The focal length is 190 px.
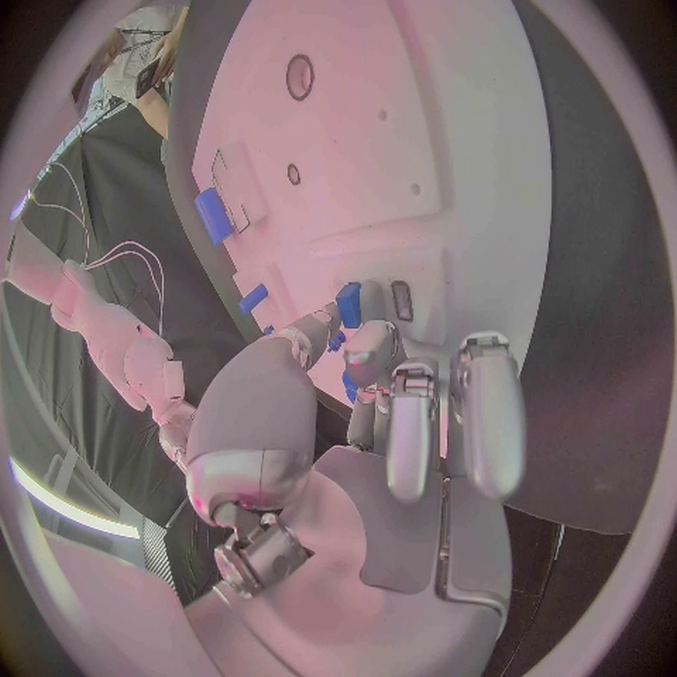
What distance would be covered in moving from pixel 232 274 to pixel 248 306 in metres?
0.190

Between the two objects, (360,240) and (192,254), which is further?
(192,254)

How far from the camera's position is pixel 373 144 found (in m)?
0.071

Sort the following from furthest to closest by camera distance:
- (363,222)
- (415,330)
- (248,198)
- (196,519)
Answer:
(196,519)
(248,198)
(415,330)
(363,222)

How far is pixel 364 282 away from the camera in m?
0.122

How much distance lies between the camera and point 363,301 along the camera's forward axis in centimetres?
12.0

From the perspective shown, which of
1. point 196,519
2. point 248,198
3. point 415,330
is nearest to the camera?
point 415,330

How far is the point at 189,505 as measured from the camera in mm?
755

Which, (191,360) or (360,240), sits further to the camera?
(191,360)

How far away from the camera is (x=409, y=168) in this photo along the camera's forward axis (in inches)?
2.69

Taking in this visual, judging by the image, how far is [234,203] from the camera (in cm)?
15.3

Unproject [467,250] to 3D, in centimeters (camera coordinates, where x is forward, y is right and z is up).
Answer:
(7.8, 6.1, 3.5)

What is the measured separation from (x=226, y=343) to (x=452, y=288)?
1.193 metres

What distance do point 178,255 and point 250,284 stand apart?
844 millimetres

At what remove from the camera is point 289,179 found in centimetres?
11.3

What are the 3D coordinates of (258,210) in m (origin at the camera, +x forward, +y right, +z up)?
(0.153, -0.077, 0.096)

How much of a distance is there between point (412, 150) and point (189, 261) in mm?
1081

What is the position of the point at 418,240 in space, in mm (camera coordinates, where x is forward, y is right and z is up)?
(92, 41, 43)

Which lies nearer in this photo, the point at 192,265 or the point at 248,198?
the point at 248,198

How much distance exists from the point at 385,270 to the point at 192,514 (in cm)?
138.1

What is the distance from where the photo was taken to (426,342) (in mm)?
119

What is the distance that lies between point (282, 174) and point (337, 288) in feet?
0.269

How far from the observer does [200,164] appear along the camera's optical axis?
18.4 cm
